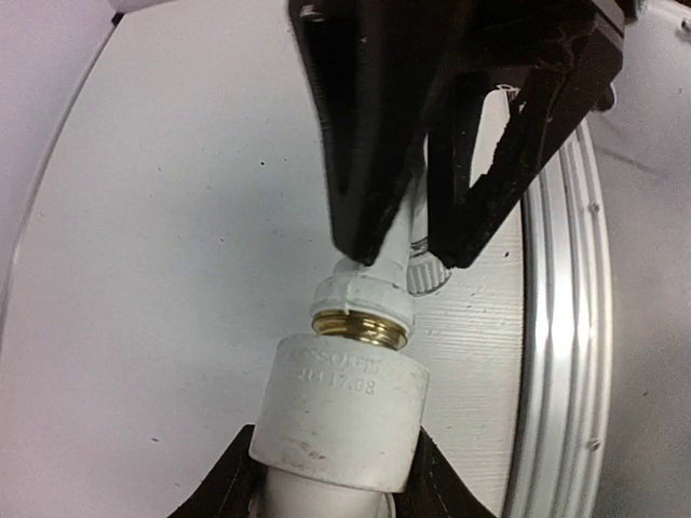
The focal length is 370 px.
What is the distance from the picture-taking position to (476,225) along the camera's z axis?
0.09 metres

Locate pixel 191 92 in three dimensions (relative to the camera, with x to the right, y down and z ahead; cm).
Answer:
(-20.5, -22.7, 46.0)

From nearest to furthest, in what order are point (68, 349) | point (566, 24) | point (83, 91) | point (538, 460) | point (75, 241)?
point (566, 24)
point (538, 460)
point (68, 349)
point (75, 241)
point (83, 91)

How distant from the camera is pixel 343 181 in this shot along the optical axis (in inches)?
3.48

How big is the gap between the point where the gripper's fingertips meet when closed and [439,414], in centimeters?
25.2

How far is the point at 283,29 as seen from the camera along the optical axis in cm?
47.2

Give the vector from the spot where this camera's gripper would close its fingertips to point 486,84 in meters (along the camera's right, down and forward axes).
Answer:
(0.049, -0.106, 0.011)

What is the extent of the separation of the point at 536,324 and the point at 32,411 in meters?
0.63

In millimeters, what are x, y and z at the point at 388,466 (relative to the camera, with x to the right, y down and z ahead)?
(10, 42, 63)

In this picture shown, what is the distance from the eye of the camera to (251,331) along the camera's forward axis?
352mm

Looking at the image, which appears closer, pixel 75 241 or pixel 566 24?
pixel 566 24

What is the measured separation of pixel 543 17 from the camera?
6.8 cm

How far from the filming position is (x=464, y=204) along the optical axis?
9.9cm

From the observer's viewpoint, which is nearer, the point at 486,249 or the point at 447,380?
the point at 447,380

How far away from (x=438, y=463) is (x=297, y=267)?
295mm

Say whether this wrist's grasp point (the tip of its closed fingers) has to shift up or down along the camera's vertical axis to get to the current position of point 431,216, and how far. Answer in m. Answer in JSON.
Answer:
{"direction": "up", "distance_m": 0.063}

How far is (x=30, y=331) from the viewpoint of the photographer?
1.285 feet

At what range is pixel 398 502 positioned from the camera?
0.07 m

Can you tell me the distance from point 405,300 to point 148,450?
39.1 centimetres

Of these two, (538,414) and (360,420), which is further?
(538,414)

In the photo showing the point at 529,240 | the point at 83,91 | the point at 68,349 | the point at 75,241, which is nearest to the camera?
the point at 529,240

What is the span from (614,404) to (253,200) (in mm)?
438

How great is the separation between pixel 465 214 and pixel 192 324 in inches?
13.22

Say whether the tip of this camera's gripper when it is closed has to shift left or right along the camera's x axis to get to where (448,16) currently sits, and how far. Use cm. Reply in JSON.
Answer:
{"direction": "right", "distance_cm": 1.9}

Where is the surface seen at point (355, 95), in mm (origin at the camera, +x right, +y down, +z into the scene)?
(5, -40, 87)

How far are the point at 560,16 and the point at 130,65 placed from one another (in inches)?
26.10

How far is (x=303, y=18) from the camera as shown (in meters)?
0.09
